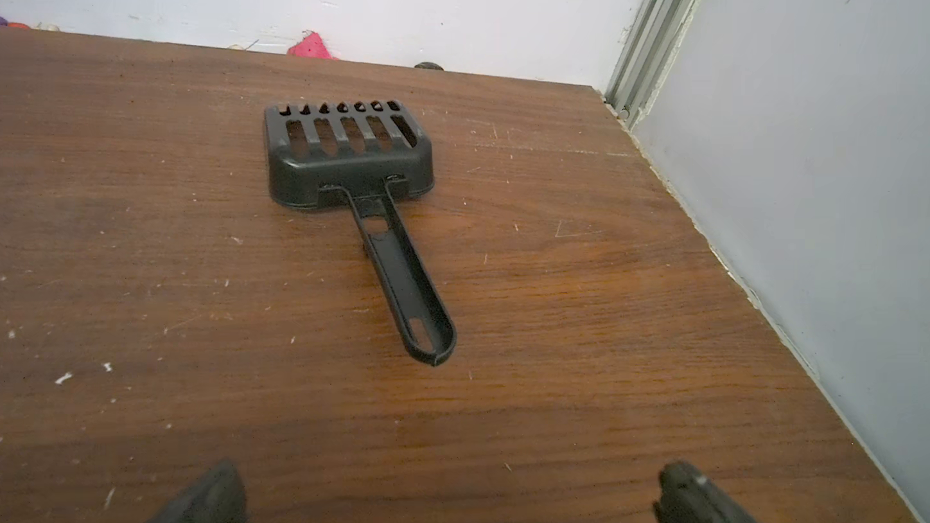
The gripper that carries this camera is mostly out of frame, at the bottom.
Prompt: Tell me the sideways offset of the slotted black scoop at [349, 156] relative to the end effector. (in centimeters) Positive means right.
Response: -5.8

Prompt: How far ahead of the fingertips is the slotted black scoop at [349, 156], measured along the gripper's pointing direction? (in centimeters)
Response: 18.0

